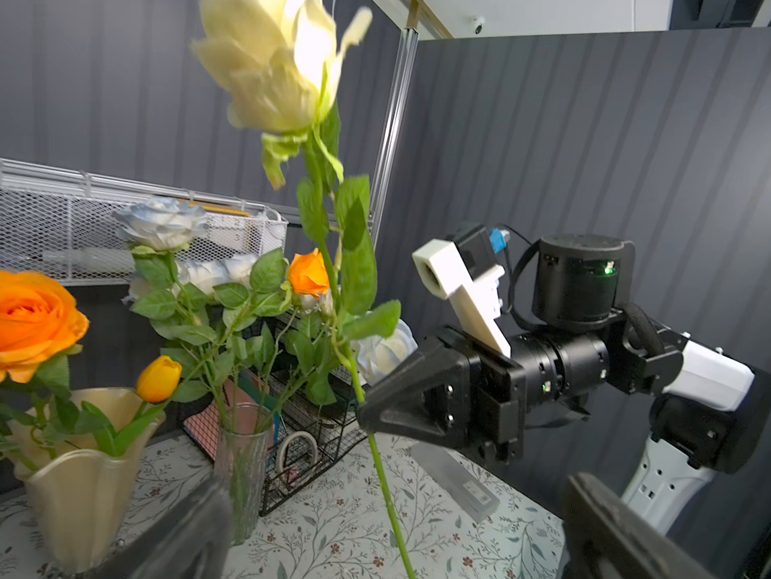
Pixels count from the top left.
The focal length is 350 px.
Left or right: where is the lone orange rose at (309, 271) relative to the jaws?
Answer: left
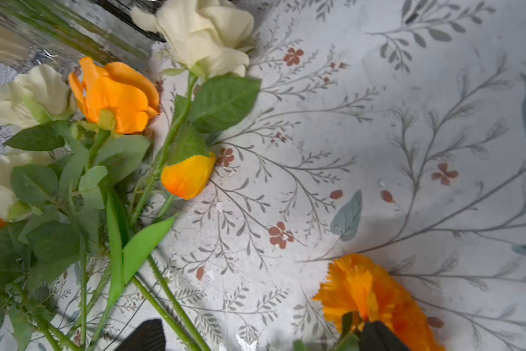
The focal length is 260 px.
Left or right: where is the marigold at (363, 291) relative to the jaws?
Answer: right
